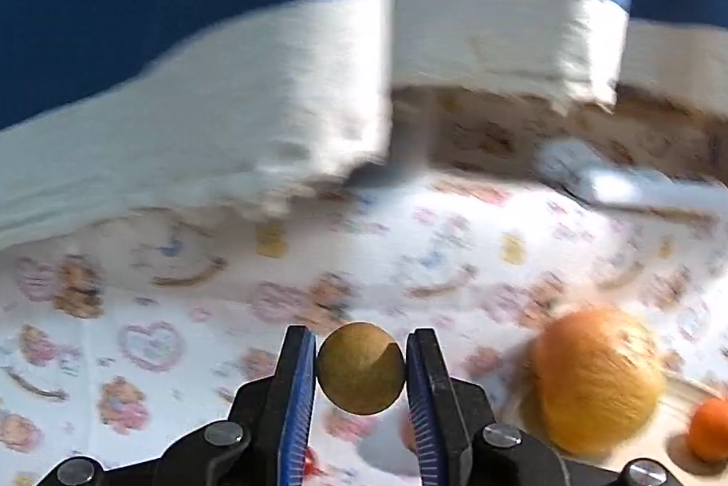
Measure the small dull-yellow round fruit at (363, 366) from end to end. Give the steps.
Actual size: about 2.2 cm
Endpoints: (330, 400), (391, 338)
Size in pixels = sqrt((391 - 330)^2 + (400 - 338)^2) = 87 px
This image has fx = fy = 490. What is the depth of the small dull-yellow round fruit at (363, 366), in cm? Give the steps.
Depth = focal length * actual size / size in pixels = 490 * 2.2 / 87 = 12.4 cm
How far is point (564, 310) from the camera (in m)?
0.286
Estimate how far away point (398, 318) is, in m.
0.262
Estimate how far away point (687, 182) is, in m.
0.279
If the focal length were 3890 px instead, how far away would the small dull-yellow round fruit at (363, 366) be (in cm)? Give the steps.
Depth = focal length * actual size / size in pixels = 3890 * 2.2 / 87 = 98.4 cm
